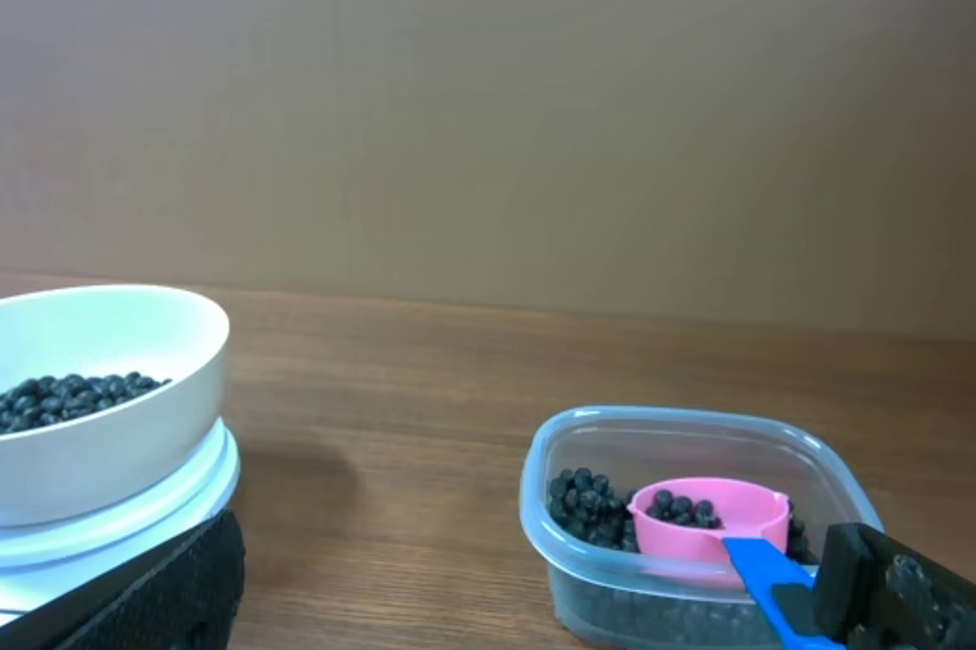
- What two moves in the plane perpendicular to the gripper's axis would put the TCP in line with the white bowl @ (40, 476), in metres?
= left 0.214, down 0.093
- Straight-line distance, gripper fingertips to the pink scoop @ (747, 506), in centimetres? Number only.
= 25.6
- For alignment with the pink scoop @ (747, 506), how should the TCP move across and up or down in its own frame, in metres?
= right 0.108, down 0.147
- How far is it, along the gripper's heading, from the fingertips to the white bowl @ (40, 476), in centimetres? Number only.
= 13.4
